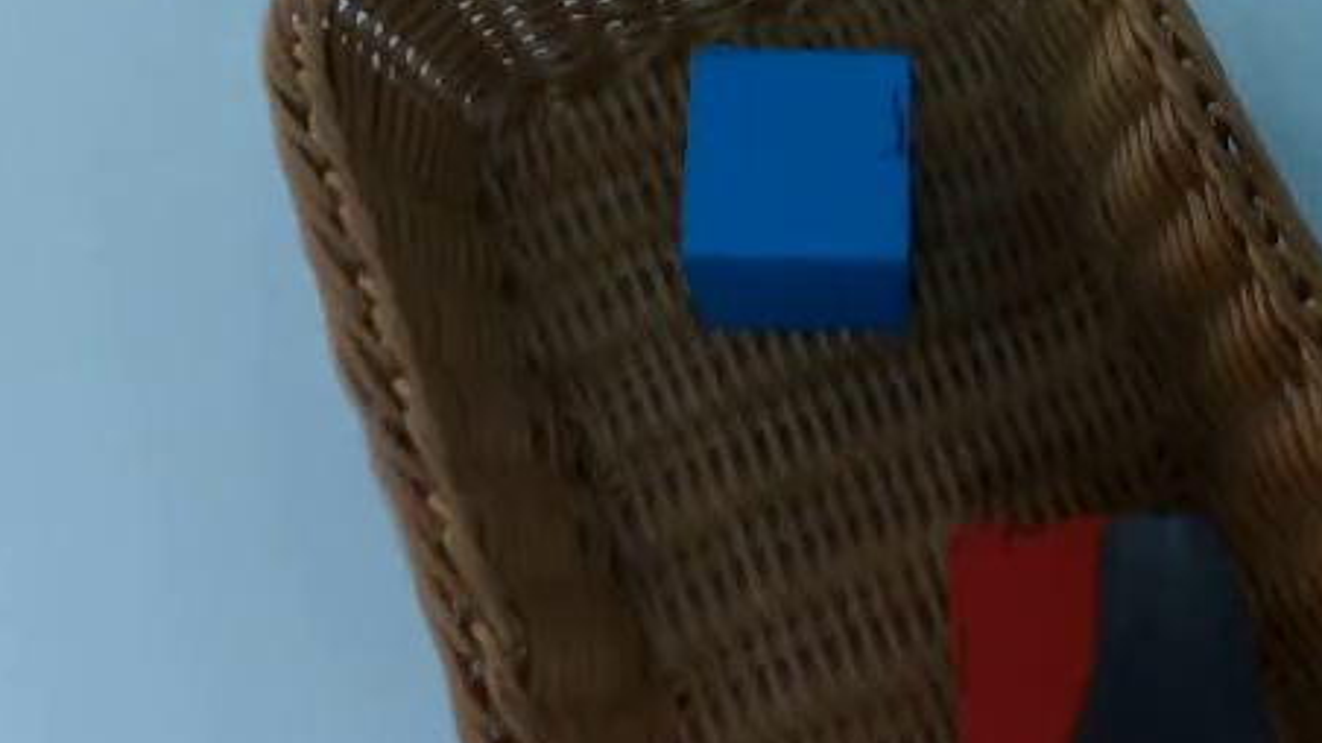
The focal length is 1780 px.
* **distance from camera to the blue cube at [802, 185] (inches):** 15.1
* **gripper opening for the blue cube at [802, 185] (inches):** 2.0
* **the blue cube at [802, 185] to the red cube at [1016, 642] dist (inches):** 4.1
